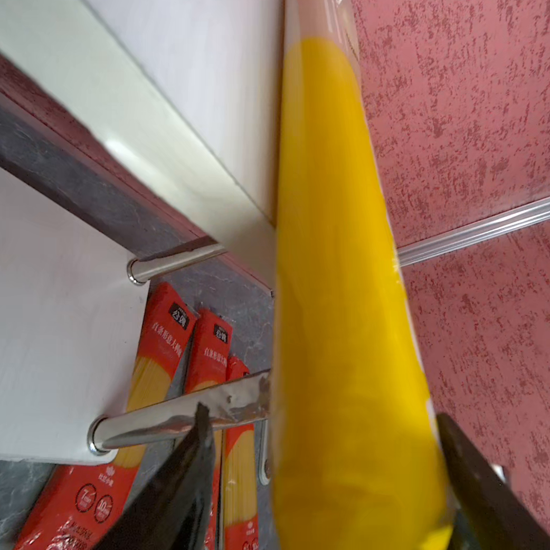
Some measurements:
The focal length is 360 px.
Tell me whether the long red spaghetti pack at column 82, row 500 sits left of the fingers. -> yep
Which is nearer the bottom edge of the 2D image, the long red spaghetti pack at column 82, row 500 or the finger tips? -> the long red spaghetti pack at column 82, row 500
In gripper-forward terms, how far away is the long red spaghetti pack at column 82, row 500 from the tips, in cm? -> 12.9 centimeters
